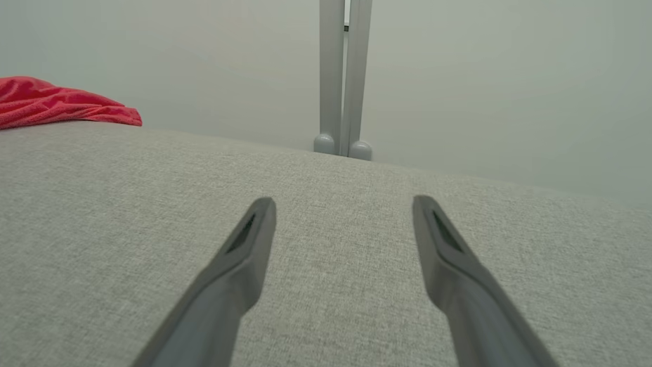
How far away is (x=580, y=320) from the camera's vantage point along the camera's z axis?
17.1cm

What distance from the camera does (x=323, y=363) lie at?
5.82 inches

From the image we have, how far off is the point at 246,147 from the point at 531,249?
0.258 m

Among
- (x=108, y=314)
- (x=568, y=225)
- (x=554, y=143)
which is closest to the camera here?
(x=108, y=314)

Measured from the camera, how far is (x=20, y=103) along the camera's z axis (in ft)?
1.159

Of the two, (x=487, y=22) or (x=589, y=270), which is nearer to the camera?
(x=589, y=270)

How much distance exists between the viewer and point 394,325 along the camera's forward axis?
0.165 m

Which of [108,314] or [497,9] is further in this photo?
[497,9]

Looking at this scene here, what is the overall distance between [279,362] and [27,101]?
1.305 ft

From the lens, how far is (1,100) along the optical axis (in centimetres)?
34.5

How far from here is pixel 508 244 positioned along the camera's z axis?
219 millimetres

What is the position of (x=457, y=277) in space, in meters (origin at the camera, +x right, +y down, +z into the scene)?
(0.030, 0.021, 0.077)

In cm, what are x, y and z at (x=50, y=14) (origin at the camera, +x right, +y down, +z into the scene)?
(-53.1, -32.6, 64.9)

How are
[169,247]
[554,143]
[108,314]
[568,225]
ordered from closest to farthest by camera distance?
1. [108,314]
2. [169,247]
3. [568,225]
4. [554,143]

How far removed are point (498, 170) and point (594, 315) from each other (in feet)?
1.434

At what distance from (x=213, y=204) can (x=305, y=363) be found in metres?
0.129

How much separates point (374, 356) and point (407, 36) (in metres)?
0.469

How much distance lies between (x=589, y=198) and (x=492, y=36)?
287 mm

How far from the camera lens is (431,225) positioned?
0.302 ft

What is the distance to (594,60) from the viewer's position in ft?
1.486

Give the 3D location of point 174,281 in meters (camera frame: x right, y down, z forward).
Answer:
(-0.078, 0.051, 0.181)

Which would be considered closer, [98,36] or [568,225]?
[568,225]

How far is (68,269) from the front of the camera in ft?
0.605
